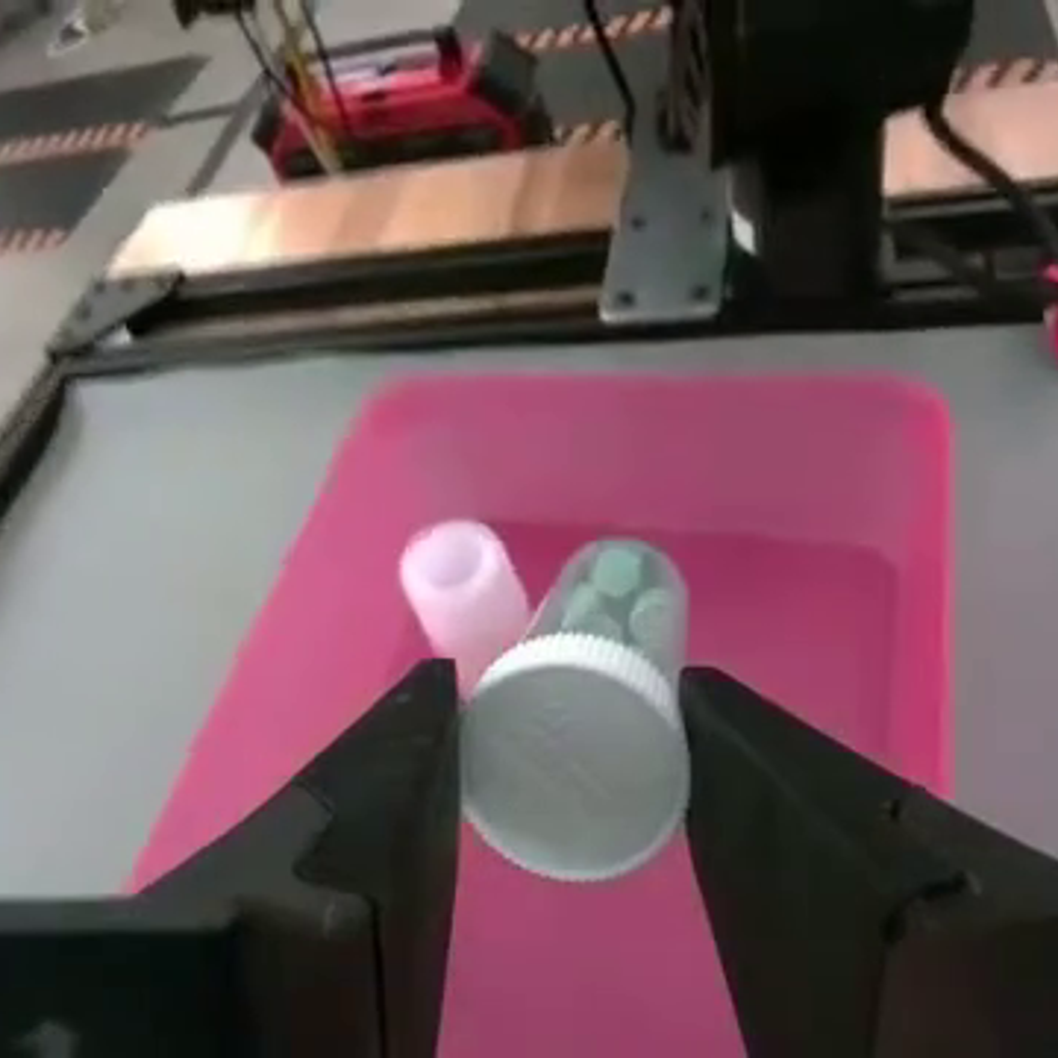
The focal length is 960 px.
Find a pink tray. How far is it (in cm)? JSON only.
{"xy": [768, 471], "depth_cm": 29.7}
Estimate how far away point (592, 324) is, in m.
0.391
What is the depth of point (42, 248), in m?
2.433
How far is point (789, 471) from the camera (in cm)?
29.5
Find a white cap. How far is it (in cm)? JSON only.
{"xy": [574, 745], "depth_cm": 10.2}
